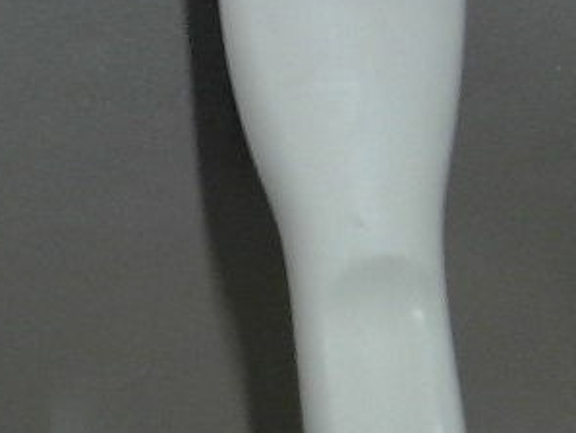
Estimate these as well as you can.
Q: Estimate how far from the lens the spot at 147,80 is.
A. 191 mm B. 121 mm C. 301 mm D. 477 mm
A: A
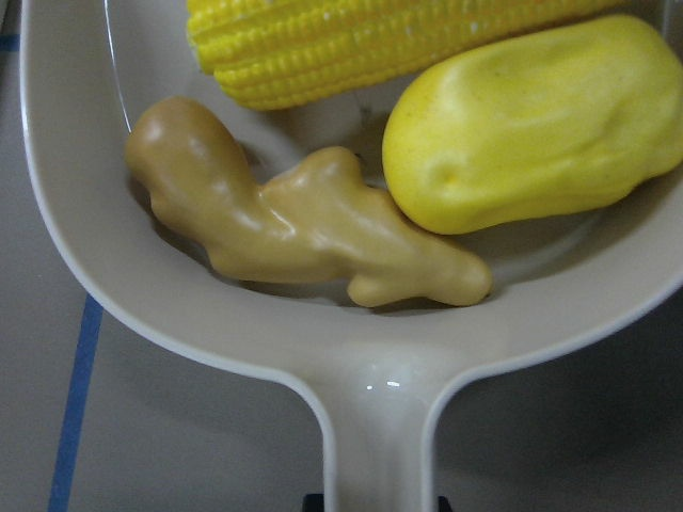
Q: Estimate how far from the lens the spot at 408,230 is.
A. 156 mm B. 314 mm
A: A
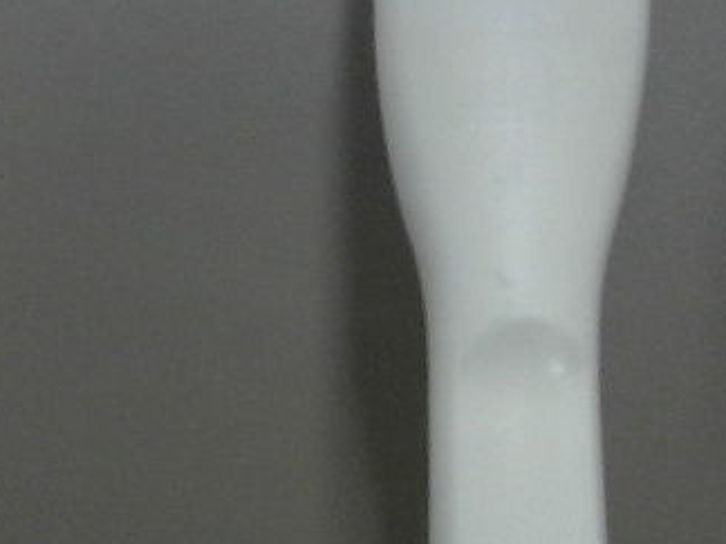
Q: Estimate how far from the lens the spot at 187,276 is.
A. 264 mm B. 148 mm C. 472 mm
A: A
